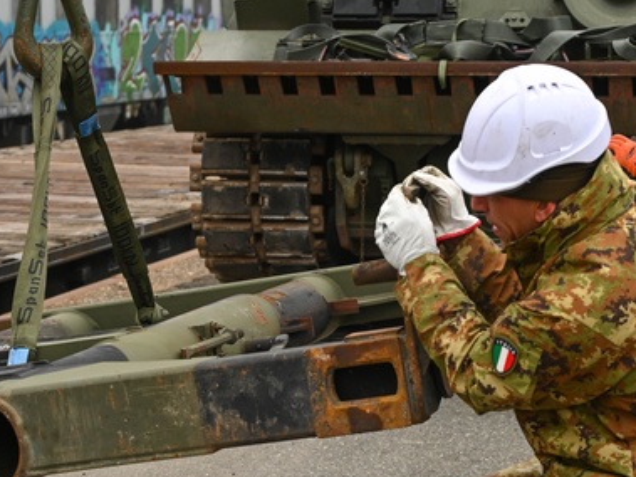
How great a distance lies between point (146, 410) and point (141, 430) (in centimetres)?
5

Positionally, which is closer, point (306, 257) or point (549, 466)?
point (549, 466)

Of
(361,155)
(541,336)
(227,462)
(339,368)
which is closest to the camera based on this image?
(541,336)

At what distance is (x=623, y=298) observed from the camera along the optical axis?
13.6ft

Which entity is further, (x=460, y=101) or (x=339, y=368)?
(x=460, y=101)

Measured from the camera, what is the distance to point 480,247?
4.65 m

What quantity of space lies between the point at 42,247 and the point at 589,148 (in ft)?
6.35

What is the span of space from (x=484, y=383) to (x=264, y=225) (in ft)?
19.5

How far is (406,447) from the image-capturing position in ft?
26.9

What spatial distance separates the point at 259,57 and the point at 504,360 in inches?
234

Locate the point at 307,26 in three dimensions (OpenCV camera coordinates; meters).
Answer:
(-0.05, -1.07, 10.33)

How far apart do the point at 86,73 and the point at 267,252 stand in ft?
13.8

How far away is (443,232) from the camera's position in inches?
179

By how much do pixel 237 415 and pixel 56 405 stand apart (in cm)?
44

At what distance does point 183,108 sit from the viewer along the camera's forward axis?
9854 mm

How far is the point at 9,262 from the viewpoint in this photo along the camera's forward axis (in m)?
8.89

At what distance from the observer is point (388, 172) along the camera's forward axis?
394 inches

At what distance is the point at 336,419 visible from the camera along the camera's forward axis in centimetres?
488

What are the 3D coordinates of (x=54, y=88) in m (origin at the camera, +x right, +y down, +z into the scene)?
(-0.74, -0.42, 5.75)

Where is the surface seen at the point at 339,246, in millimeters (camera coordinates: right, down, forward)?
(110, 38, 10285)

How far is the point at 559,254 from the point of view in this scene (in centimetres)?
425

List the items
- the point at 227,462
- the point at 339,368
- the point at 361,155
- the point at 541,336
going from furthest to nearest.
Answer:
the point at 361,155 > the point at 227,462 > the point at 339,368 > the point at 541,336

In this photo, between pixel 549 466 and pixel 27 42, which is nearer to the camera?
pixel 549 466
